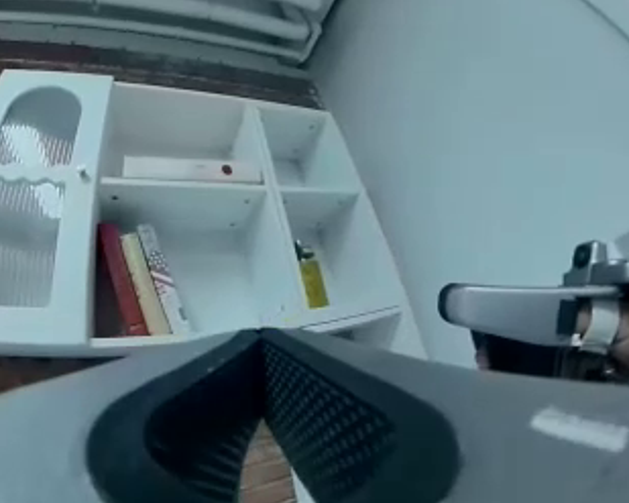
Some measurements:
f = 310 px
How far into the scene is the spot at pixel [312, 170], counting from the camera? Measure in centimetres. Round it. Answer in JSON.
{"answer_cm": 105}
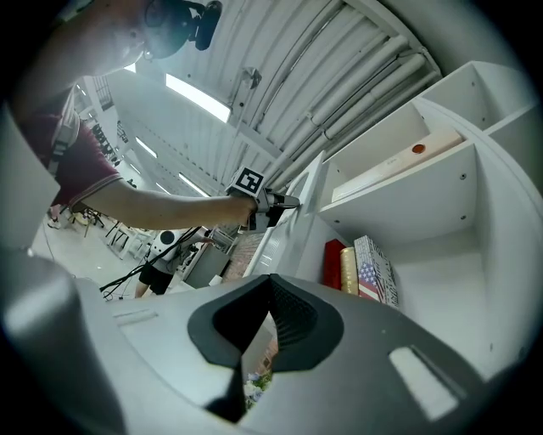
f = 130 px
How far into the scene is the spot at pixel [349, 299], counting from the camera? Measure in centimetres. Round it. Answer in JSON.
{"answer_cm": 6}
